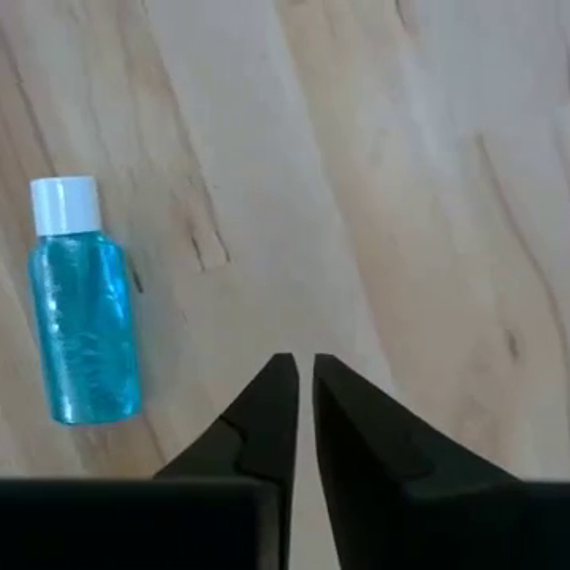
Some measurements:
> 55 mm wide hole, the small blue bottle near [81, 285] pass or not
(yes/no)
Yes.
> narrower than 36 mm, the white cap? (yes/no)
Yes.
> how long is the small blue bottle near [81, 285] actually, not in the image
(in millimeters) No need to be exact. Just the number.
90
